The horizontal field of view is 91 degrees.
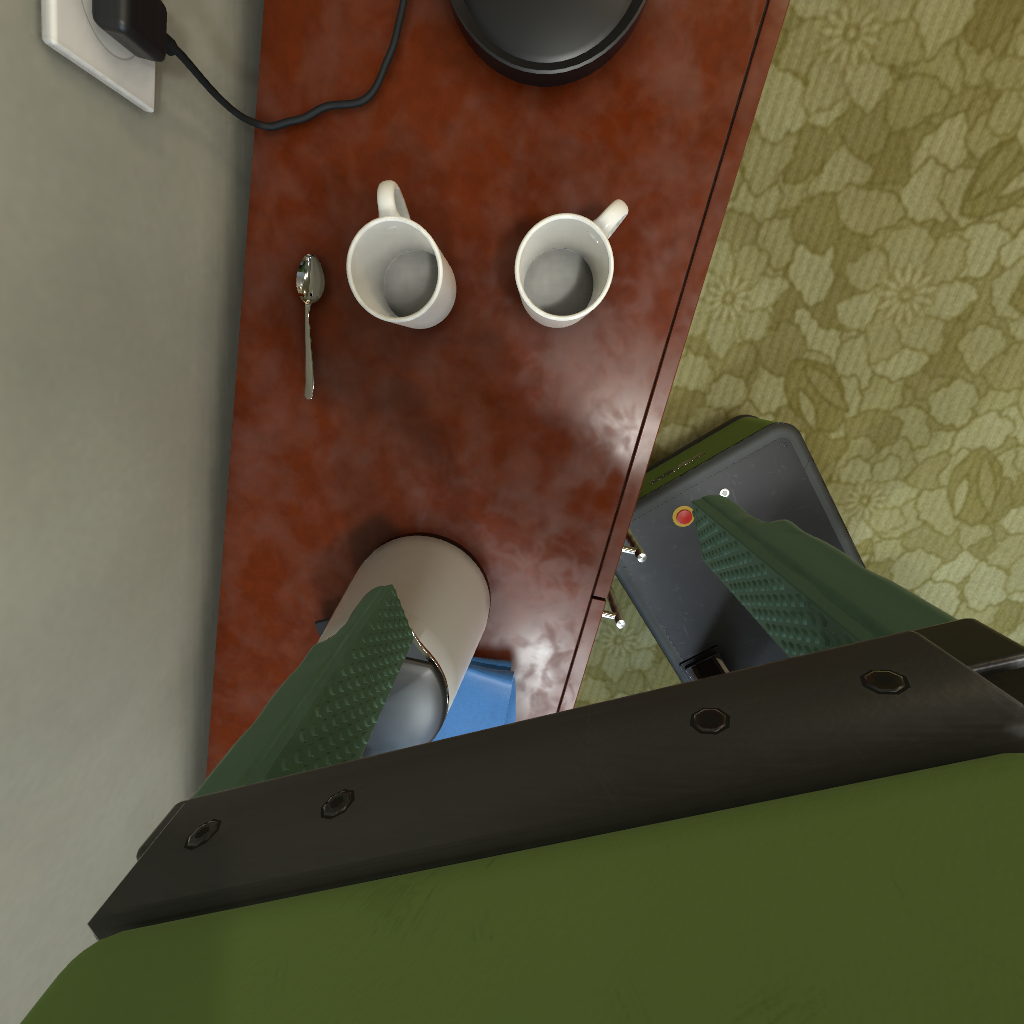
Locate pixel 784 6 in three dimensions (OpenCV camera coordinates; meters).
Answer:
(0.235, -0.436, 0.434)

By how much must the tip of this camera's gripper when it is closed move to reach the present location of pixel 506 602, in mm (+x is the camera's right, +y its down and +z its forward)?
(-19, 84, 407)

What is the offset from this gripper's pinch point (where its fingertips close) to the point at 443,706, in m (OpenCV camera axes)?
(-0.066, 0.130, 0.210)

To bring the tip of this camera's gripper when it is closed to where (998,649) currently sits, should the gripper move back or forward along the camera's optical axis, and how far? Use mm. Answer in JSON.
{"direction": "back", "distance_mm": 113}

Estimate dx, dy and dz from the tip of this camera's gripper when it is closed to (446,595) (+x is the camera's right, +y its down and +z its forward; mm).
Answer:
(-73, 55, 283)

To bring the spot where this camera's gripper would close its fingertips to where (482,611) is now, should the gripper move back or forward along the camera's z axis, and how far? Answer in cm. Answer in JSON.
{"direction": "forward", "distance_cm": 34.5}

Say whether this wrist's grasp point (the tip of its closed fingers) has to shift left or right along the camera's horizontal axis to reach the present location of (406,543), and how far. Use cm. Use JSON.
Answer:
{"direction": "left", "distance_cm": 12.4}

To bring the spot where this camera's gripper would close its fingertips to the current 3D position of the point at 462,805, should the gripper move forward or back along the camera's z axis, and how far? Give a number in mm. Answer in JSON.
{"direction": "back", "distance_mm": 123}

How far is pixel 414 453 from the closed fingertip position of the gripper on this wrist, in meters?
0.39

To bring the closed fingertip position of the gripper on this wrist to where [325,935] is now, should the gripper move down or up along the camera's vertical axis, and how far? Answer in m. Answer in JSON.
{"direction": "down", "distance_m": 0.020}

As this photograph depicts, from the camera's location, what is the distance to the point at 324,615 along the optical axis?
1.981ft

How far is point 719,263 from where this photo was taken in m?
1.21

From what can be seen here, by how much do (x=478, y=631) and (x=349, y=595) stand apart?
0.434 ft

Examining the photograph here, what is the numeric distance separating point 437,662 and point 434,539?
182 mm

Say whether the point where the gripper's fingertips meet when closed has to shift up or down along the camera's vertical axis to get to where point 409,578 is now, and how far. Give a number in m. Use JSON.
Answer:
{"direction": "down", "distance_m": 0.038}

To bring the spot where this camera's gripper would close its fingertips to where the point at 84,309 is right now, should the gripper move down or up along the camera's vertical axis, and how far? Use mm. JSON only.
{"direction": "up", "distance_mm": 169}

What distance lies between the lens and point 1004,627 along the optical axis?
1.43 metres

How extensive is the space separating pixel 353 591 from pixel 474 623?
0.391ft

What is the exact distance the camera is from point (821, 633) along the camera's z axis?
0.10 m

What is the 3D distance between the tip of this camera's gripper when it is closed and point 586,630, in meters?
0.44
